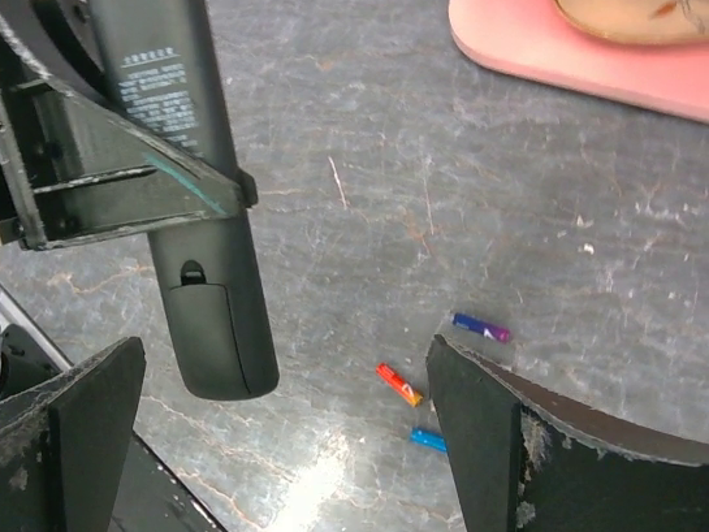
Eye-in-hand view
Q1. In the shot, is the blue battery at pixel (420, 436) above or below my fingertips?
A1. below

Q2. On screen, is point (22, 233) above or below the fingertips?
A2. above

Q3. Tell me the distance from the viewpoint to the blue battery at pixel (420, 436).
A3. about 37.7 cm

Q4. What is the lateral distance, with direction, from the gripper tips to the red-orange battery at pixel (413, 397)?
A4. right 9.8 cm

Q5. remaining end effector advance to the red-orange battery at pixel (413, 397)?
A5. about 10.1 cm

